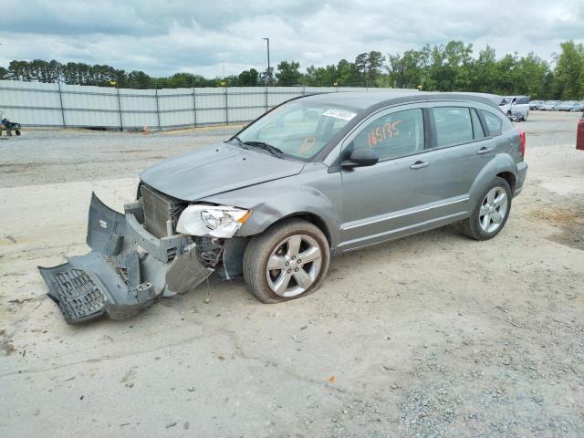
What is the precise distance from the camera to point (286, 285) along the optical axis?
397 centimetres

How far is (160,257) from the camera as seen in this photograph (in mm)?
3682

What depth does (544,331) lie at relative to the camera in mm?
3645

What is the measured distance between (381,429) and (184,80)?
60292 millimetres

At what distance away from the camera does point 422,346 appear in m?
3.43

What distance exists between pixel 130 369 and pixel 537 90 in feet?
241

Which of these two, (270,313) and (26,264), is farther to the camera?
(26,264)

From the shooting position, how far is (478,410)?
2.77 metres

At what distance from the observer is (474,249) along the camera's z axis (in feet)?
17.7

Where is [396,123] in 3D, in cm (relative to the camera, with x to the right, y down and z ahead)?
(103, -94, 456)

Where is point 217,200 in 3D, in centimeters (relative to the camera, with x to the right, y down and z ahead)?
(-58, -15, 362)

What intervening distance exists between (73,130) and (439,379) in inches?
929

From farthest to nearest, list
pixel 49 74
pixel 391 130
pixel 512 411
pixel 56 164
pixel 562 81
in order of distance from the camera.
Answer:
pixel 562 81
pixel 49 74
pixel 56 164
pixel 391 130
pixel 512 411

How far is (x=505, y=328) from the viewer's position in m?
3.70

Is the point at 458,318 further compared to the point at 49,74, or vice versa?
the point at 49,74

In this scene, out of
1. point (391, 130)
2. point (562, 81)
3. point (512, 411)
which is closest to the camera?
point (512, 411)

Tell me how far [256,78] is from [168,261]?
172 feet

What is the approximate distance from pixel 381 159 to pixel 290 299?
160 cm

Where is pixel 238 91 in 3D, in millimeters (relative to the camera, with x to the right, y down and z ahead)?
(-3103, -7399, 26828)

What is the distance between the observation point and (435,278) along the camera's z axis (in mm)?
4602

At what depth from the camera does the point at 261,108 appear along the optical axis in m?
28.1

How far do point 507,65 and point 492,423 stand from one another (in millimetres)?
63143
